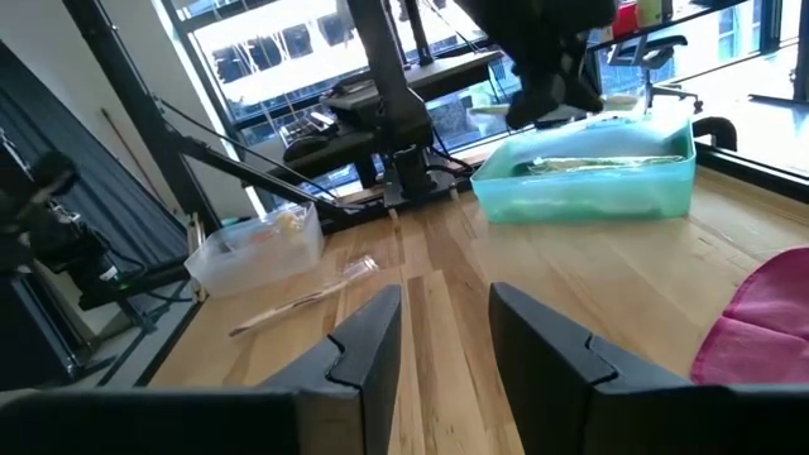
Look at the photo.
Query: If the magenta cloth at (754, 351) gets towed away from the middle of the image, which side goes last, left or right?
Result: Left
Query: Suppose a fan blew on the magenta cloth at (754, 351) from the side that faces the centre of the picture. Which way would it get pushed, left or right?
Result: Right
